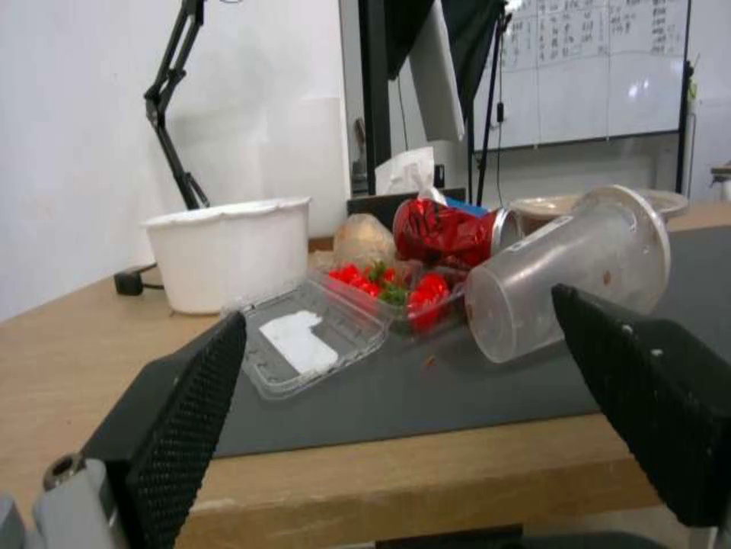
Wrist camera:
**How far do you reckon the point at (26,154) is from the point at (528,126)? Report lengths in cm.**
261.1 cm.

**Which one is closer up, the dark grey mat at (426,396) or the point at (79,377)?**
The dark grey mat at (426,396).

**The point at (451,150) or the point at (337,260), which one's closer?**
The point at (337,260).

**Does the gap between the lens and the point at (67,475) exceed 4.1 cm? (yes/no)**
Yes.

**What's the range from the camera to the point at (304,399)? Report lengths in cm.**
25.5 cm.

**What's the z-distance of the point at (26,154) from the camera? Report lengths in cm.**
74.8 cm.

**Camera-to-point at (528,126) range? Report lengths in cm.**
254.4 cm.

